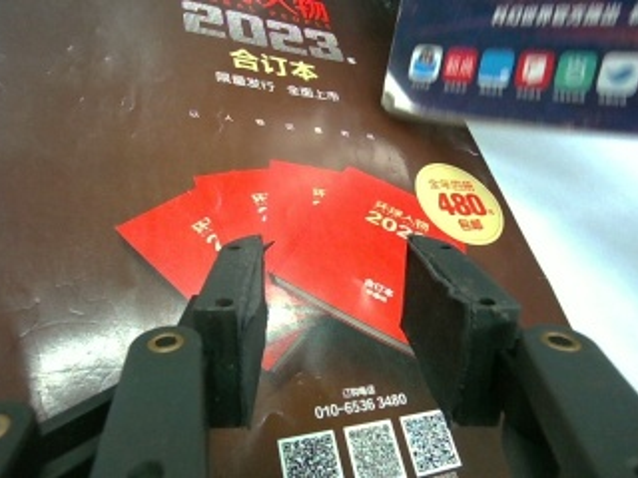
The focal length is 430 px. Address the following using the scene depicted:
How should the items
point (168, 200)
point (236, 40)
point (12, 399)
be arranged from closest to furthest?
point (12, 399)
point (168, 200)
point (236, 40)

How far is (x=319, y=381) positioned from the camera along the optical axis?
4.93 inches

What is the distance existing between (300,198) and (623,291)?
163mm

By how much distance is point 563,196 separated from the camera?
0.234 meters

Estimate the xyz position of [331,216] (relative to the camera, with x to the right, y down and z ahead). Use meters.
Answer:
(0.005, -0.008, 0.161)

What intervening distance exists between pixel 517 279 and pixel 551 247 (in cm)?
3.6

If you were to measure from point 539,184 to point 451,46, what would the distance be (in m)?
0.087

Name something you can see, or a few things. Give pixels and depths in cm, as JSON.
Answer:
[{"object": "yellow round badge", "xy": [459, 206], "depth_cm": 19.3}]

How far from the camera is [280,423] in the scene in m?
0.115

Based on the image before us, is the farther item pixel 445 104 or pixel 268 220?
pixel 445 104

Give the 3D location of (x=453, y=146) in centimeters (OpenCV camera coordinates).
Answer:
(6.6, -4.6, 21.7)

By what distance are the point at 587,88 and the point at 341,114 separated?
0.098 metres

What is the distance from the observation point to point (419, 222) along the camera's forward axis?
7.01 inches

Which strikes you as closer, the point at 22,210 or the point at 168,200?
the point at 22,210

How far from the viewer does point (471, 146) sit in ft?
0.733

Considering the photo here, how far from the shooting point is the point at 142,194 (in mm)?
134

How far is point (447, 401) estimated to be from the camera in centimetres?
7.9

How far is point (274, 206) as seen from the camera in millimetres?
152
